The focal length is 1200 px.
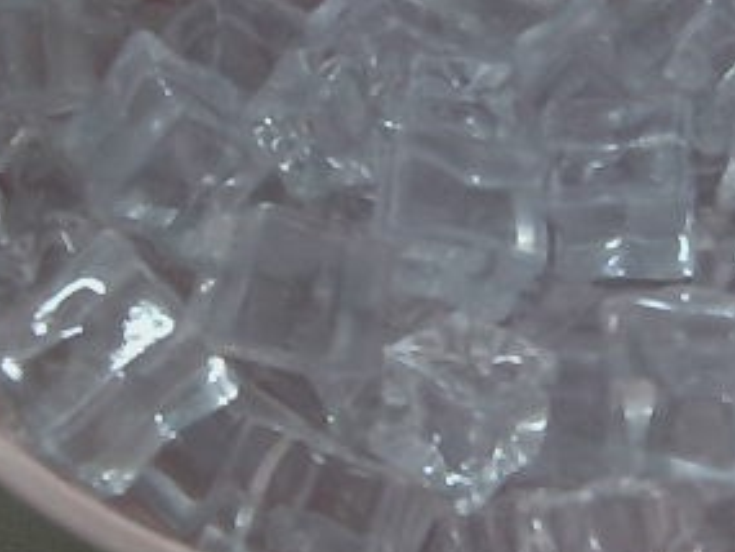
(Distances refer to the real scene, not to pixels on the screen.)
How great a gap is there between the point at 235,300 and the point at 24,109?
0.046 metres

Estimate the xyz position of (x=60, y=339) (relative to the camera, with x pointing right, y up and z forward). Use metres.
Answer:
(-0.038, -0.008, 0.152)

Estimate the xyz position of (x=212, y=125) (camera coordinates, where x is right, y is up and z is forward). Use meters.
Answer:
(-0.023, 0.023, 0.181)

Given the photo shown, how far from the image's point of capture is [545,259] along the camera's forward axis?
17.6 cm

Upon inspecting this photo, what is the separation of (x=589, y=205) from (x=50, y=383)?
0.081 m

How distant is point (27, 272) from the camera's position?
0.166 metres

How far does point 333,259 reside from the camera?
167 mm

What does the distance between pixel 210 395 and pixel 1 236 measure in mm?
42

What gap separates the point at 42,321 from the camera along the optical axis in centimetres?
15.3

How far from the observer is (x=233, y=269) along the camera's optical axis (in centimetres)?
16.3

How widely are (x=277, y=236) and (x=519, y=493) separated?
4.8 cm

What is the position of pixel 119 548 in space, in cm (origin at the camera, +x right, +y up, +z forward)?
(-2.5, -2.7, 12.3)

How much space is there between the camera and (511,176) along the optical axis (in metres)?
0.178

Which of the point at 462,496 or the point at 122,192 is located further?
the point at 122,192

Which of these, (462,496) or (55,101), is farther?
(55,101)

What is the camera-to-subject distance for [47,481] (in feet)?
0.419

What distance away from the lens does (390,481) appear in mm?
154

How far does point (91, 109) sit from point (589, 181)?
0.076 m

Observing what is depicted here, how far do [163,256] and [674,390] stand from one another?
0.074 meters

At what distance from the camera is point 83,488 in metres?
0.138
